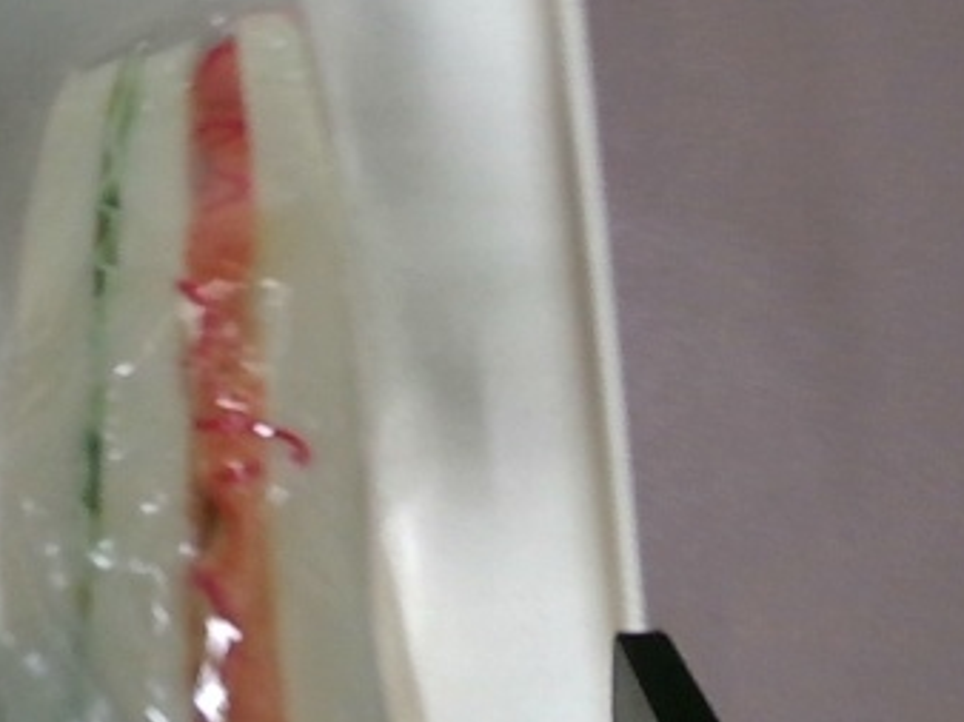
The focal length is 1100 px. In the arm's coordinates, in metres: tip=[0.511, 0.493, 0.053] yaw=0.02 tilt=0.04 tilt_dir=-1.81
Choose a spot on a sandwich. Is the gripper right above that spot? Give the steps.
Sandwich: at (192, 523)
Spot straight below the gripper: (300, 644)
Offset right in the picture ≈ -0.013 m
Offset up in the picture ≈ 0.023 m
Picture right, in the arm's axes = (cos(yaw), sin(yaw)) = (cos(0.02), sin(0.02)) = (1.000, 0.020)
Picture up, in the arm's axes = (-sin(yaw), cos(yaw)) = (-0.020, 1.000)
Move = offset right × picture right + offset up × picture up = -0.013 × (1.000, 0.020) + 0.023 × (-0.020, 1.000) = (-0.013, 0.023) m
New position = tip + move = (0.511, 0.493) + (-0.013, 0.023) = (0.498, 0.516) m
Distance to move = √((-0.013)² + 0.023²) = 0.026 m
Lined up (within 0.02 m)? 0.026 ≥ 0.02, so no
